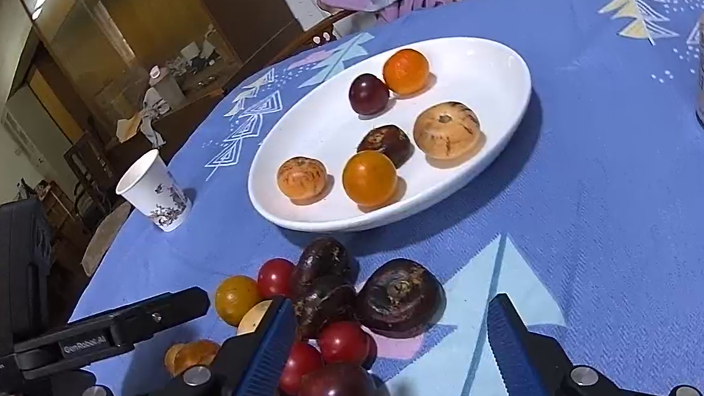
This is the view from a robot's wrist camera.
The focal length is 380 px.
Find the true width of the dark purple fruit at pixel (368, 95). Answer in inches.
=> Best guess: 1.5 in.
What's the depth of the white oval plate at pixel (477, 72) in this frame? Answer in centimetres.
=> Somewhere near 33.5 cm.
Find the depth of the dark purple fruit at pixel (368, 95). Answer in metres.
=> Roughly 0.350 m from the viewpoint.
